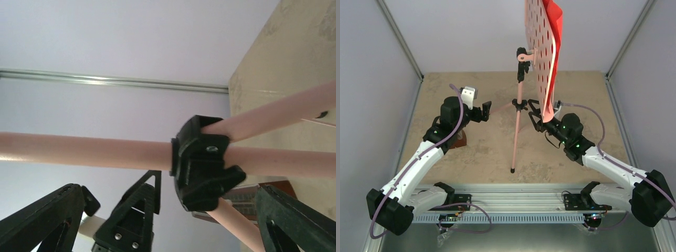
The forward offset of the pole located at (84, 149) from the gripper's fingertips along the tool axis is 3 centimeters.
Compared with the fingertips, the pole located at (84, 149) sits off to the side by 5 centimeters left.
